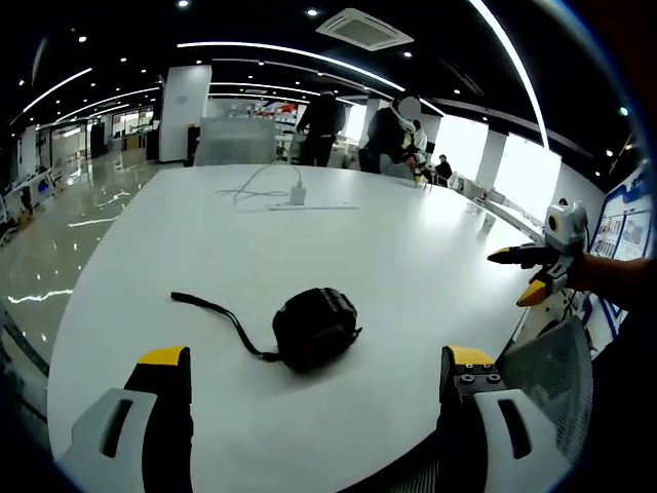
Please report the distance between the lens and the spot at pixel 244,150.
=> About 104.7 centimeters from the camera.
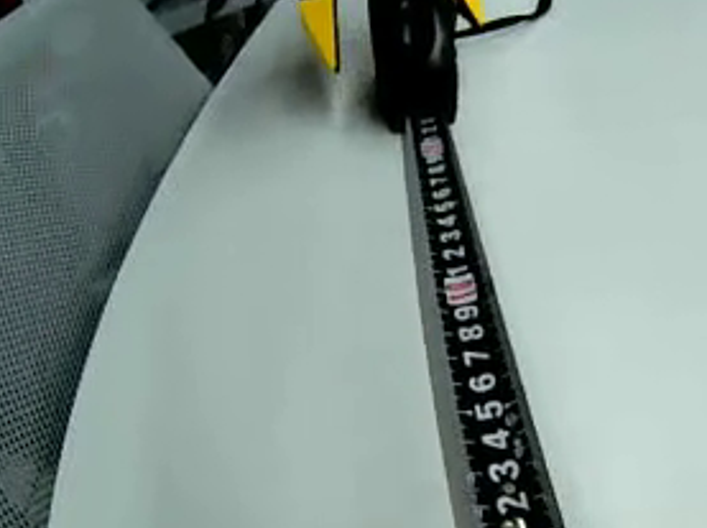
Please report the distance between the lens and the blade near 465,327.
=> About 17.5 centimeters from the camera.
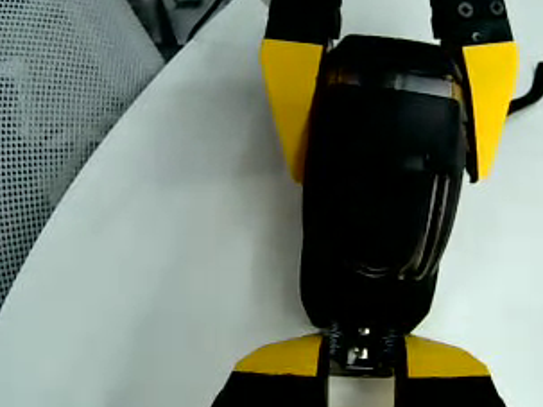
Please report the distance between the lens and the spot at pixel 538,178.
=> About 16.5 centimeters from the camera.
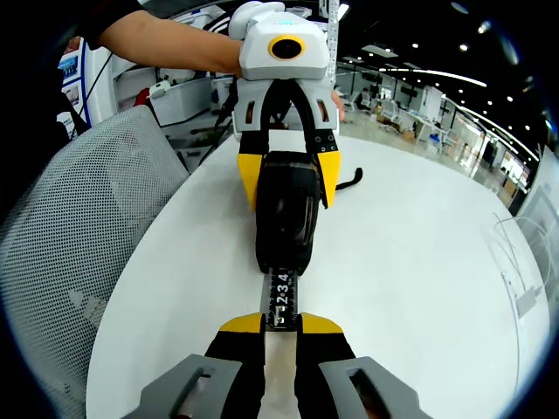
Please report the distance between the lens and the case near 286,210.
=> About 12.6 centimeters from the camera.
